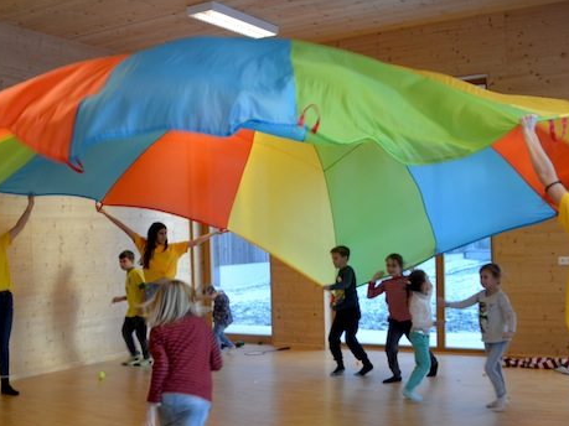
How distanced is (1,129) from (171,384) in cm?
144

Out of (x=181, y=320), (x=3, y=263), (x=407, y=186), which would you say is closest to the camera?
(x=181, y=320)

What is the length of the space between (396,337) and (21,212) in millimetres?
3864

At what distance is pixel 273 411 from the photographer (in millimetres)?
6063

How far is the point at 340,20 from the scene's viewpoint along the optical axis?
861 centimetres

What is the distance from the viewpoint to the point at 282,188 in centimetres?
494

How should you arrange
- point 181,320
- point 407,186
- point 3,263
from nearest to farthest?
point 181,320
point 407,186
point 3,263

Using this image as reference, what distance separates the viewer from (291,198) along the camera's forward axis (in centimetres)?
493

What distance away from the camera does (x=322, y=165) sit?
15.8 feet

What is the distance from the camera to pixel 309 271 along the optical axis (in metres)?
4.95

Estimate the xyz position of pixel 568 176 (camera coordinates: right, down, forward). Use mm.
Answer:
(1501, -191, 4449)

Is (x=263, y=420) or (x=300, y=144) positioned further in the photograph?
(x=263, y=420)

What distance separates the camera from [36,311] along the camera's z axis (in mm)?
8017

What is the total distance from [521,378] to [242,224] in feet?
11.9

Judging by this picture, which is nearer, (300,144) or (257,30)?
(300,144)

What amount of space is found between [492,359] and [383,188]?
6.66 feet

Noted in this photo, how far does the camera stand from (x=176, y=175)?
512 cm

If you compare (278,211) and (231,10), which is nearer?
(278,211)

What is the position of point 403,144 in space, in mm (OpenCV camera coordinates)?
(497, -288, 3456)

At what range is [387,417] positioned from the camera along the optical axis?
19.0ft

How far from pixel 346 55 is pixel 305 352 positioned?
19.6 feet

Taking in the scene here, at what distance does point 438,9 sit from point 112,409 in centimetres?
513

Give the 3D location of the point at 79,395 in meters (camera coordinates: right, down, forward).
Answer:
(-1.78, 1.59, 6.79)
